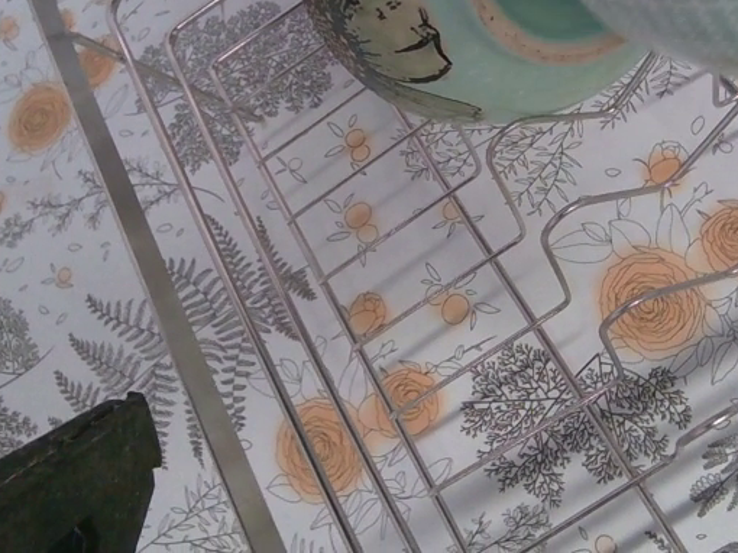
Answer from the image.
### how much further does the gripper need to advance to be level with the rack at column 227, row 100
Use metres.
0.234 m ahead.

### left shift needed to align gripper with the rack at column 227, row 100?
Yes.

